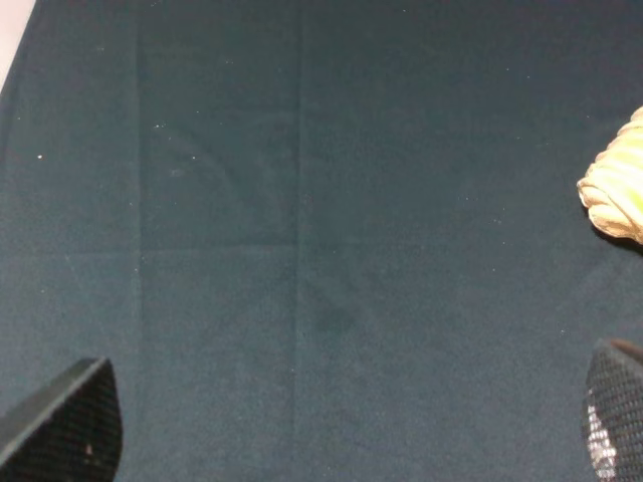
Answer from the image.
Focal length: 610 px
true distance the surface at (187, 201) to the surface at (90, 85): 14.0 centimetres
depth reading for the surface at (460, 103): 46.5 centimetres
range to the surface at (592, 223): 40.8 centimetres
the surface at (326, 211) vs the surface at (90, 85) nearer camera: the surface at (326, 211)
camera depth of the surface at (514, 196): 42.1 centimetres
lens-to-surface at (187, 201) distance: 42.2 centimetres
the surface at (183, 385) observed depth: 35.5 centimetres
